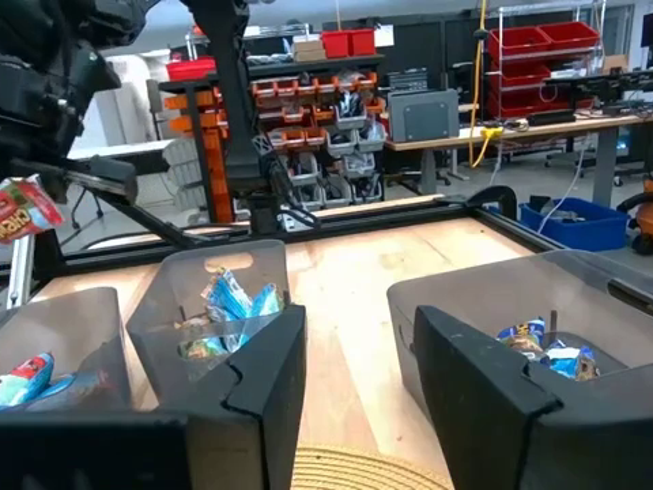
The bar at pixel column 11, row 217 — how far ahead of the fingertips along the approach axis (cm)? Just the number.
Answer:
19.5
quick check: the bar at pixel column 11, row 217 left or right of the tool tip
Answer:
left
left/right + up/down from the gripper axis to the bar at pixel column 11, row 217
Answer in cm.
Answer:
left by 22.4, down by 3.1
